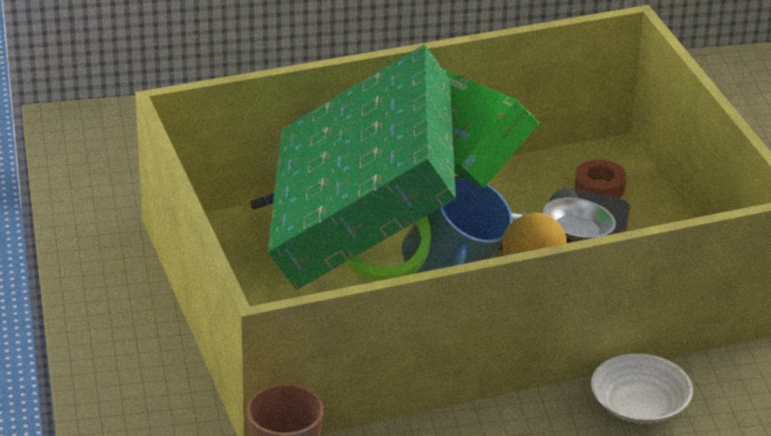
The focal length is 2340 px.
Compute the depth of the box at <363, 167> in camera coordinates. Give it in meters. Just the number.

2.31

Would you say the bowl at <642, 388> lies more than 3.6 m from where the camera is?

no

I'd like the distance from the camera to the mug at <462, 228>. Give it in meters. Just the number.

2.49

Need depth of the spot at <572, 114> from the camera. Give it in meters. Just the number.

2.70

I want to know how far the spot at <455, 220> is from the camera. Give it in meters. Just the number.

2.49

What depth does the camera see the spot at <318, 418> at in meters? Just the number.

2.20

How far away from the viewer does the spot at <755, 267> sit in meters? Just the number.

2.39

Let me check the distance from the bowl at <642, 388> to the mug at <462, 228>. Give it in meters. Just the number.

0.27

